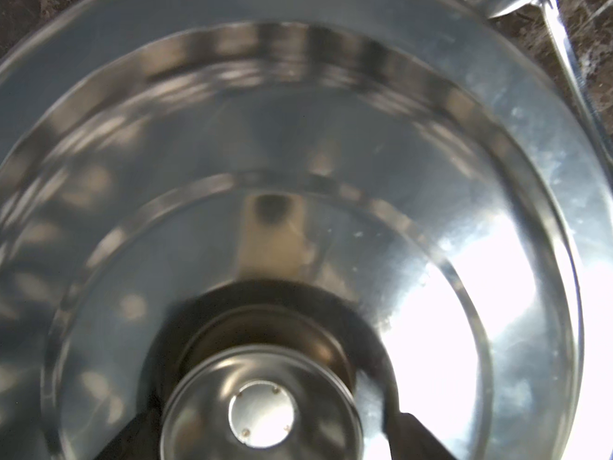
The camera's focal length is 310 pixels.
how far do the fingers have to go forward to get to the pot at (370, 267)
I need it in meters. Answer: 0.029 metres forward.
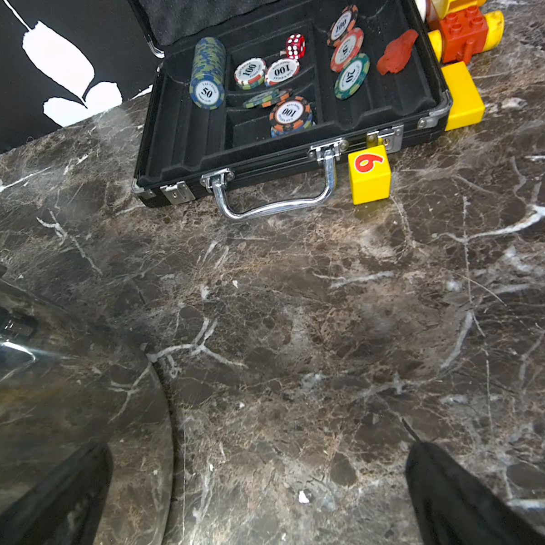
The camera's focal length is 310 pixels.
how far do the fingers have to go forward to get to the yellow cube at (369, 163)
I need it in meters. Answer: 0.181 metres forward.
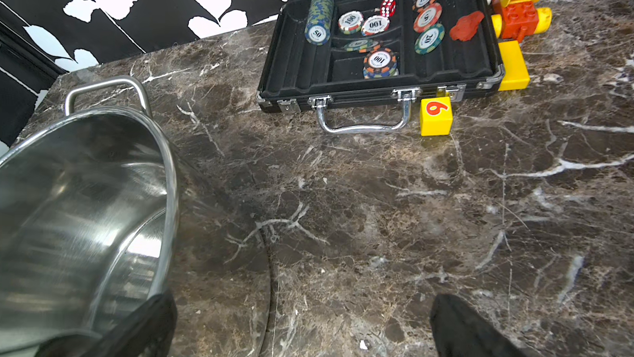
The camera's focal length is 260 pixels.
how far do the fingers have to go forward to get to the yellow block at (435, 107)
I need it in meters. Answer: 0.203 metres forward.
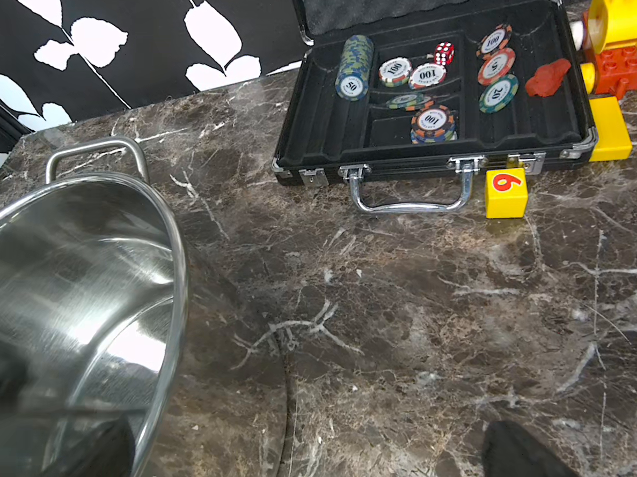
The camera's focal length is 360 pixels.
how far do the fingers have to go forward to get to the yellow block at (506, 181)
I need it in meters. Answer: 0.214 metres forward.
